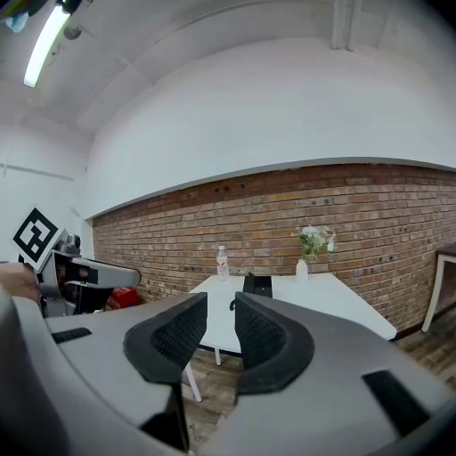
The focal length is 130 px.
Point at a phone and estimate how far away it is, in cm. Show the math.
Position in the image: (256, 286)
Edge pixels: (244, 282), (271, 287)
Span in the image = sqrt((271 - 244)^2 + (287 - 282)^2) = 27 px
Physical span: about 11.2 cm
Distance = focal length * physical span / span in the image = 130 * 11.2 / 27 = 53.9 cm
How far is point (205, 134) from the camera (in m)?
0.871
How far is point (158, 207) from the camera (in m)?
1.221
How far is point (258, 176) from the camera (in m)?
0.873
